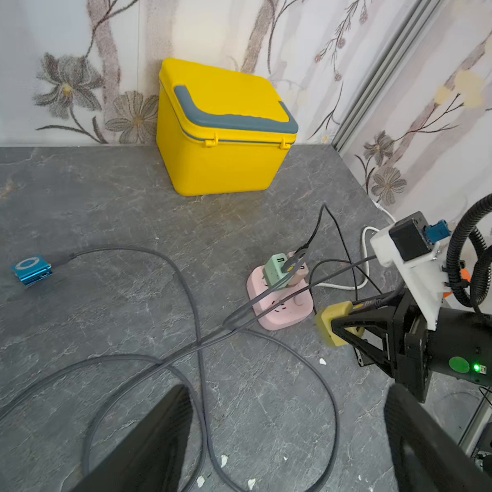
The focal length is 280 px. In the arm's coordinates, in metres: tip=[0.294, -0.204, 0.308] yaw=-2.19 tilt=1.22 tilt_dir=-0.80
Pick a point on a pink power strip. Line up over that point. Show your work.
Pink power strip: pixel (287, 313)
Where the gripper would land: (164, 465)
Offset right in the picture ≈ 0.134 m
Offset up in the picture ≈ 0.181 m
Picture right, in the arm's axes = (cos(yaw), sin(yaw)) = (cos(-2.19), sin(-2.19)) = (-0.580, -0.814)
Picture up, in the arm's axes = (-sin(yaw), cos(yaw)) = (0.814, -0.580)
Move = offset right × picture right + offset up × picture up = 0.134 × (-0.580, -0.814) + 0.181 × (0.814, -0.580) = (0.070, -0.214) m
Goal = tip + move = (0.294, -0.204) + (0.070, -0.214) = (0.364, -0.418) m
Length of the move = √(0.070² + (-0.214)²) = 0.225 m
Lined up already (within 0.02 m)? 0.225 ≥ 0.02, so no
